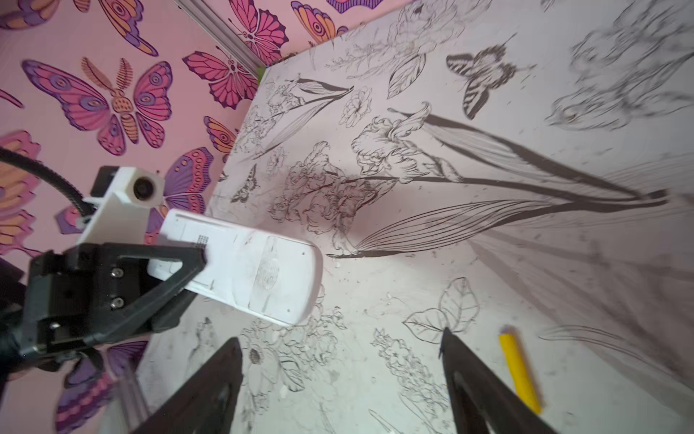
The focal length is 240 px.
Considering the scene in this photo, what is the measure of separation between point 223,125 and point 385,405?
657 millimetres

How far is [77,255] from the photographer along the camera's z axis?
0.571ft

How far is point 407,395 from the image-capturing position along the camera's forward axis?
201 millimetres

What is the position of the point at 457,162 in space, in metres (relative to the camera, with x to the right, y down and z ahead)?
(0.116, -0.045, 0.243)

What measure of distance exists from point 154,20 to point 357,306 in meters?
0.67

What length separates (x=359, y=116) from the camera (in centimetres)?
35.4

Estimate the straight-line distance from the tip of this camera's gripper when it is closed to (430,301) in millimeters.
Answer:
146

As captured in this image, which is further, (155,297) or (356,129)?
(356,129)

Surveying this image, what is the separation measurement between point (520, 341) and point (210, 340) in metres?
0.41

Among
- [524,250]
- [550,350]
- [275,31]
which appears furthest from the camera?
[275,31]

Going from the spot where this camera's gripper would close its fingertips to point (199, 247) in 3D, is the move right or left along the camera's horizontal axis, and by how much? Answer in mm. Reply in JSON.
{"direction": "left", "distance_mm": 110}

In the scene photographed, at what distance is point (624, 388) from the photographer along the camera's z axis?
0.14 metres

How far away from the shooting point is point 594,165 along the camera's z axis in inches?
7.09

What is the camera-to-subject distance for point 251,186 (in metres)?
0.47

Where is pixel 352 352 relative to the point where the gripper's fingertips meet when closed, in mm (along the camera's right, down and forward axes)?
(13, 80, 147)

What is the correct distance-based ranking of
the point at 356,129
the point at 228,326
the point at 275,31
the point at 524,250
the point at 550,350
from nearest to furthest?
the point at 550,350
the point at 524,250
the point at 356,129
the point at 228,326
the point at 275,31

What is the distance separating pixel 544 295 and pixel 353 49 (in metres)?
0.42

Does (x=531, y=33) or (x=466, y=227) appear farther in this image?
(x=531, y=33)

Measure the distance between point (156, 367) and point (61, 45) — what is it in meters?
0.56

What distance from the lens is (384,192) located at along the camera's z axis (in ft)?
0.93

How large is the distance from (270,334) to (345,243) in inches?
5.86

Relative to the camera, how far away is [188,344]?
417mm

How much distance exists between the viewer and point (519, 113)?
22.4 cm

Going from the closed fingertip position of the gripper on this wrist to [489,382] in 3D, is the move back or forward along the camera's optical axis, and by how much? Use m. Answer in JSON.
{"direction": "back", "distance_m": 0.026}

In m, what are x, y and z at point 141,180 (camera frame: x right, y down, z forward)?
(-0.186, -0.027, 0.229)

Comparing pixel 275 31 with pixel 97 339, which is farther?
pixel 275 31

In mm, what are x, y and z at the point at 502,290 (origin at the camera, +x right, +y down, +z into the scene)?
(124, 57, 187)
